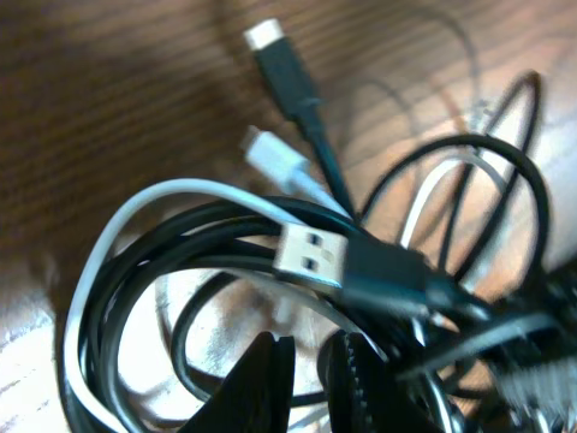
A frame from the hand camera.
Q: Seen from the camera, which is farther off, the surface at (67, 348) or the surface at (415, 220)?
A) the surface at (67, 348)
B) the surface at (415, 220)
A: B)
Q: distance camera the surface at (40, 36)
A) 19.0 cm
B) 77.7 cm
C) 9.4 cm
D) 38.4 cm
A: C)
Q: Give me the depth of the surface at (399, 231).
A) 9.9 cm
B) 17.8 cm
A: B)
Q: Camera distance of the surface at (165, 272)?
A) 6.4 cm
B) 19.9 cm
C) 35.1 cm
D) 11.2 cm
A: D)
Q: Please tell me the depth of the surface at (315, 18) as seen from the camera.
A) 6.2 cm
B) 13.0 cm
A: B)
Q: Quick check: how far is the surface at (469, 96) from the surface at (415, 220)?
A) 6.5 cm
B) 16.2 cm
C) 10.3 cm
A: A)
